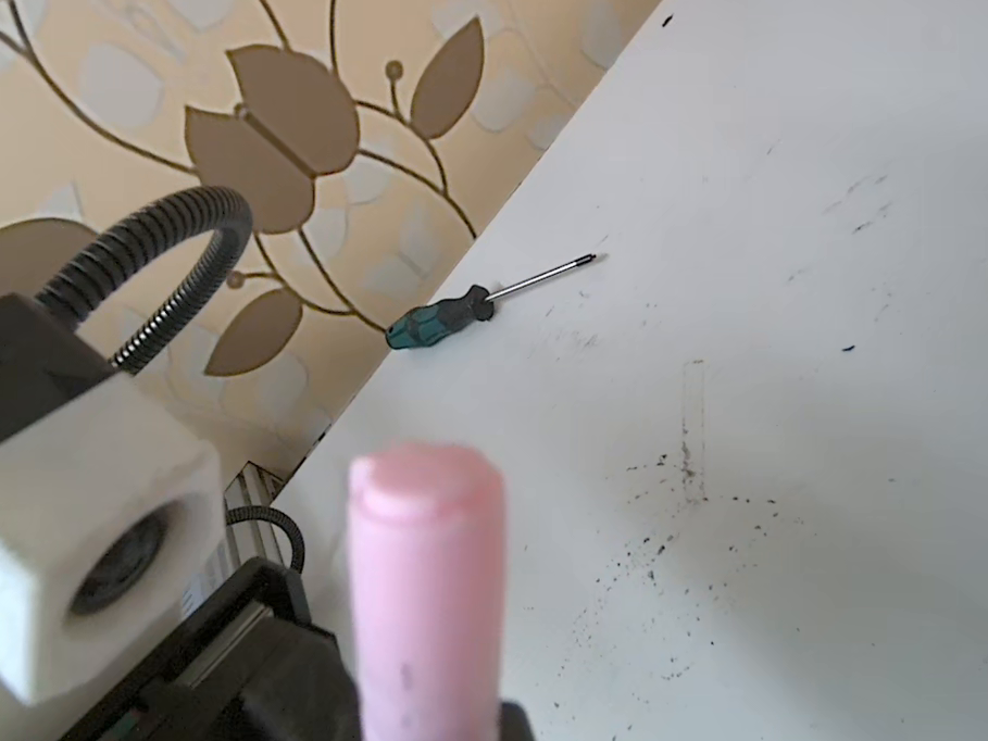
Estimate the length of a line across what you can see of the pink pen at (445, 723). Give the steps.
Actual size: about 1.2 cm
Edge pixels: (361, 723), (498, 723)
Size in pixels = 498 - 361 = 137 px
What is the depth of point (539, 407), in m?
0.505
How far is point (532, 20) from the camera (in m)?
0.701
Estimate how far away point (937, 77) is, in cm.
41.9
